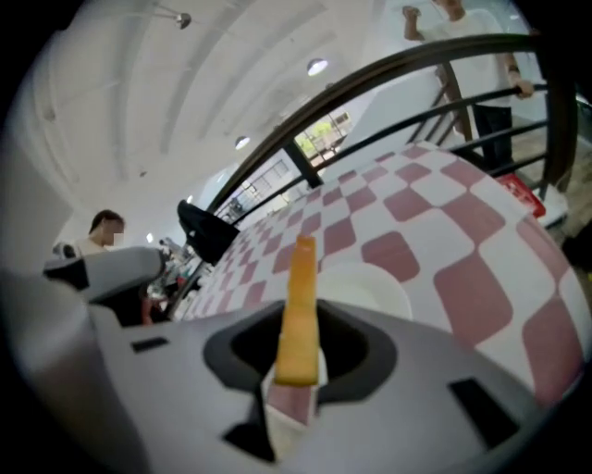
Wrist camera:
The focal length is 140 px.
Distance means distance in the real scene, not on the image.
For the log: distance between the point at x=363, y=289 and the point at x=419, y=292?
around 2.5 in

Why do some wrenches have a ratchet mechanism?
It lets you keep turning a bolt one way by swinging the handle back and forth, without lifting the tool off each time.

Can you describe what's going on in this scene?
A gripper is holding an orange-yellow stick-shaped item above a table with a checkered cloth, where a pale round plate sits. A dark railing runs behind the table, with one person standing beyond it and another person off to the left. The room has a high white ceiling with hanging lamps.

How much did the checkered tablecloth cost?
Can't tell from the photo.

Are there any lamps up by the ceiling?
Yes, there are lamps hanging from the ceiling.

Say how far the point at x=378, y=275 is from the plate @ x=375, y=289.
around 0.7 in

